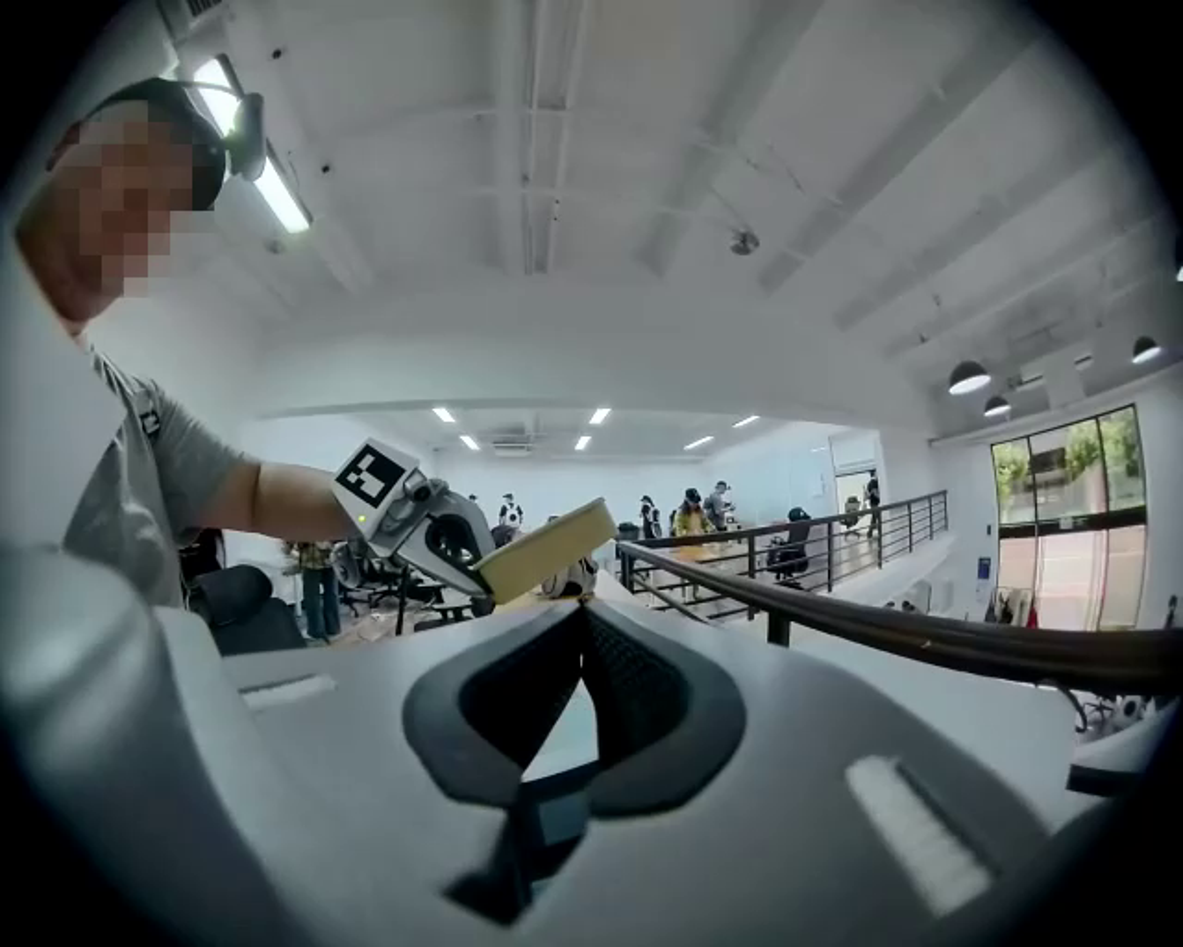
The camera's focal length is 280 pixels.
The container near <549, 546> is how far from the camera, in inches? Roughly 10.5 inches from the viewpoint.
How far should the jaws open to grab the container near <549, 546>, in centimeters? It measures about 4.9 centimeters.
